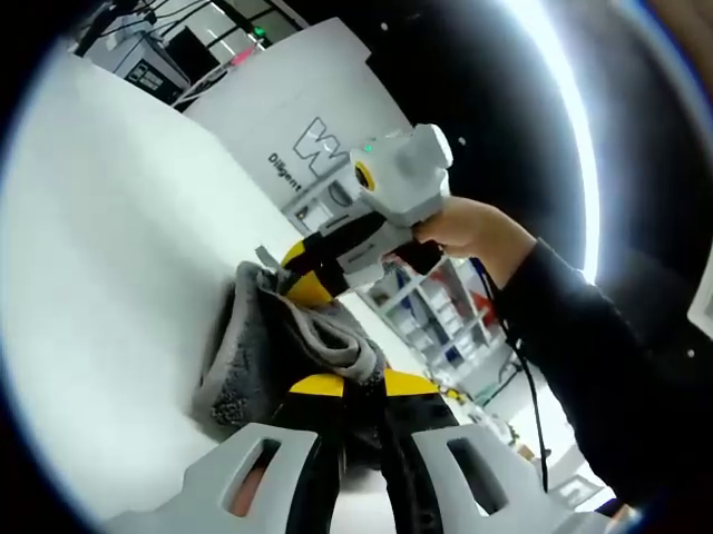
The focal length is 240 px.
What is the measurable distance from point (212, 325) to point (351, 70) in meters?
3.164

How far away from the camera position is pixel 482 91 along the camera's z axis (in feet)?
5.403

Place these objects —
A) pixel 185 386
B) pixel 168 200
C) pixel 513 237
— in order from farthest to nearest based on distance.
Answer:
pixel 513 237 > pixel 168 200 > pixel 185 386

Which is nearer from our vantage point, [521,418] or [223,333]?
[223,333]

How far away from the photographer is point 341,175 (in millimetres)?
2176

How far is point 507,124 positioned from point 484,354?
489.3cm

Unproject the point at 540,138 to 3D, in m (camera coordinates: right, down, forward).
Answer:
(1.785, -1.262, 1.563)

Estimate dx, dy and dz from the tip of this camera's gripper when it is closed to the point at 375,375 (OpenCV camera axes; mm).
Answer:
(10, 2, -19)

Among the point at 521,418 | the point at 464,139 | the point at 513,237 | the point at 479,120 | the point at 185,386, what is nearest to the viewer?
the point at 185,386

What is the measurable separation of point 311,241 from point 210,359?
169 millimetres

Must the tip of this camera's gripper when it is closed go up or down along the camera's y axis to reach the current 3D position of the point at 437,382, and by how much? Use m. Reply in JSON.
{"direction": "down", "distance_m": 0.534}

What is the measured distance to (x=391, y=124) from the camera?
2.638 m

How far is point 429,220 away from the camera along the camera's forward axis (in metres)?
0.226

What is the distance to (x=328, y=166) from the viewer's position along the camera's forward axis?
2604 millimetres

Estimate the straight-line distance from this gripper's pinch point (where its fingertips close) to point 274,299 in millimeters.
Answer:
63

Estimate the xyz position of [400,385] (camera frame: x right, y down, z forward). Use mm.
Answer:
(18, 55, 98)

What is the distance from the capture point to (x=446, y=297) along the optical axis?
3191mm

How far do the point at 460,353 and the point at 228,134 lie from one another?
499.2 centimetres

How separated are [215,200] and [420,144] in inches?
12.33

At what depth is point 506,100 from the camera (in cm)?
153.9

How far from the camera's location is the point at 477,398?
173.0 centimetres

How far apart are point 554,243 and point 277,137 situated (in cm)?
365.1

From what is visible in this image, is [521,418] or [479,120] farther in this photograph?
[521,418]

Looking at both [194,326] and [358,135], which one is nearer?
[194,326]

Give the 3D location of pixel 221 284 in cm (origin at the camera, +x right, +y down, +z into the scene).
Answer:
(-12.6, 1.7, 18.7)

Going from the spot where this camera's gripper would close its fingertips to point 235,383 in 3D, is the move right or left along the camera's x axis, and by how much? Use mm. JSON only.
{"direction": "left", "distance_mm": 53}

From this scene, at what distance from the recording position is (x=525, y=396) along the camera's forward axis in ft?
13.375
